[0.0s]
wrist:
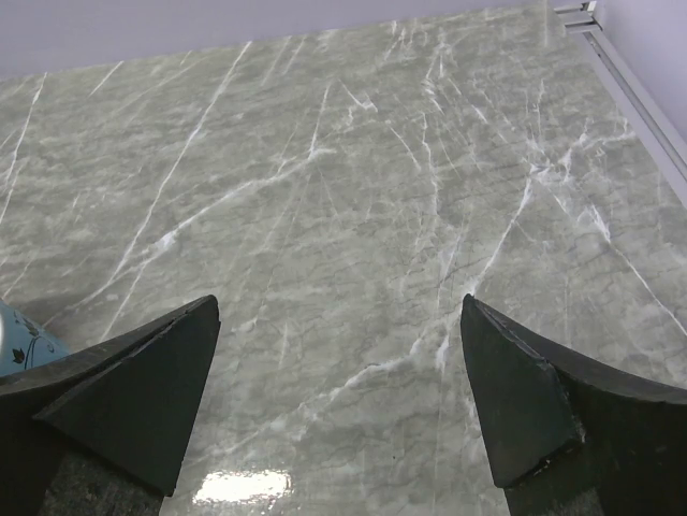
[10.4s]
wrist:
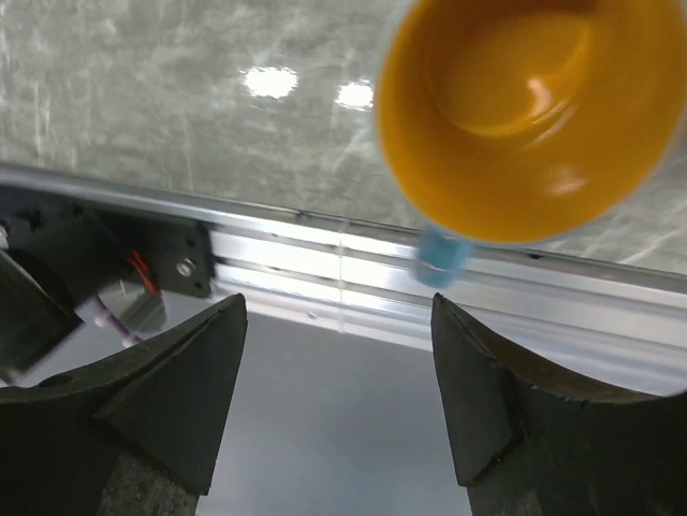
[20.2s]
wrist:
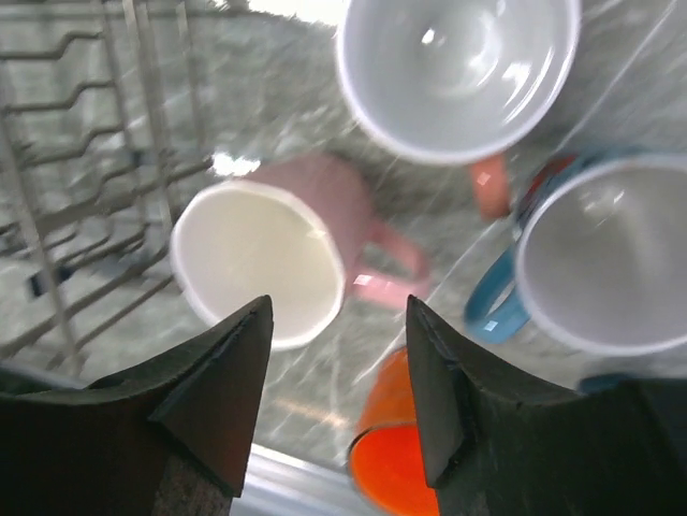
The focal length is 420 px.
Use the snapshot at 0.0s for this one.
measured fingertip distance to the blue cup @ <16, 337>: 131mm
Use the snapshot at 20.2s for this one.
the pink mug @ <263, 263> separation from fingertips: 83mm
